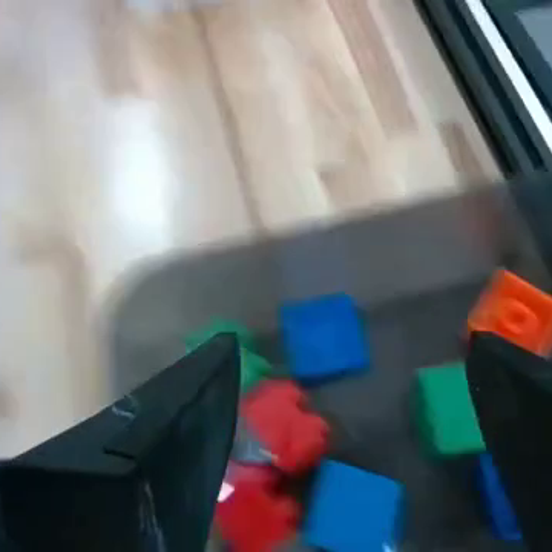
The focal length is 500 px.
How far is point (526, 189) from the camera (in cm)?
18.5
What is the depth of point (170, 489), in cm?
6.3
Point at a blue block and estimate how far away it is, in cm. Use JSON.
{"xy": [356, 500], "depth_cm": 18.2}
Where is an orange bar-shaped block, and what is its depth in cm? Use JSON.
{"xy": [520, 313], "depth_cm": 21.5}
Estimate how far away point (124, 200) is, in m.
0.27
